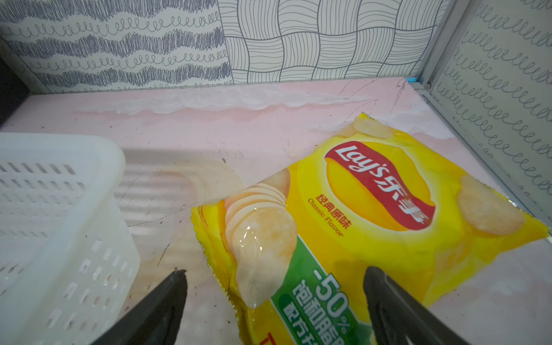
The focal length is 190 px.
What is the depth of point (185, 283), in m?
0.095
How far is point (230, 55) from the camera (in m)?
0.376
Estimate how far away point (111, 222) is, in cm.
12.1
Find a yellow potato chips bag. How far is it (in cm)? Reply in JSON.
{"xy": [374, 203], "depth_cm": 12.6}
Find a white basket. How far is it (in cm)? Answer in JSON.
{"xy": [70, 260], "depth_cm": 7.9}
